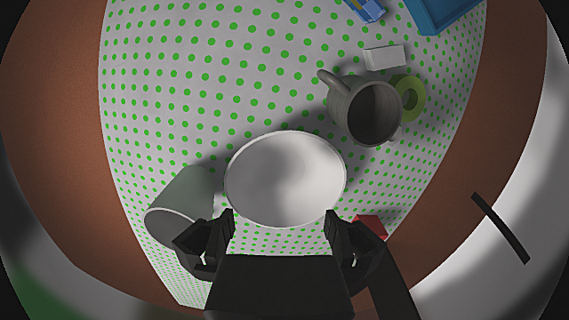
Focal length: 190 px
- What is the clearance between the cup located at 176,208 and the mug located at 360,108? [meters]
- 0.173 metres.
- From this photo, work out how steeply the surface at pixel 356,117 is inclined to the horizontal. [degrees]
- 0 deg.
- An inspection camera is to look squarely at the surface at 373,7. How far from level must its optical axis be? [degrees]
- 90 deg.
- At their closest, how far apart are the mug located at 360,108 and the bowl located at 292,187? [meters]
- 0.019 metres.
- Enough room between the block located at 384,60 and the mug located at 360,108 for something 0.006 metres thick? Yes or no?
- Yes.
